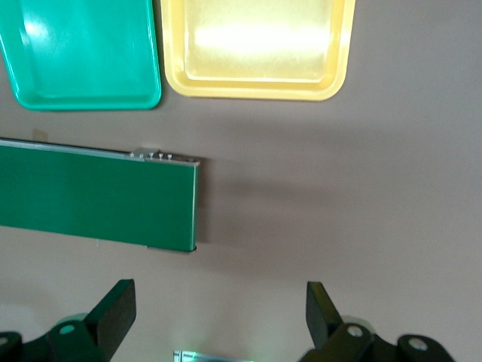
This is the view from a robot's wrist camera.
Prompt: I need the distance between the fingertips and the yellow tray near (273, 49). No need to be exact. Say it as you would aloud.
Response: Thirty-eight centimetres

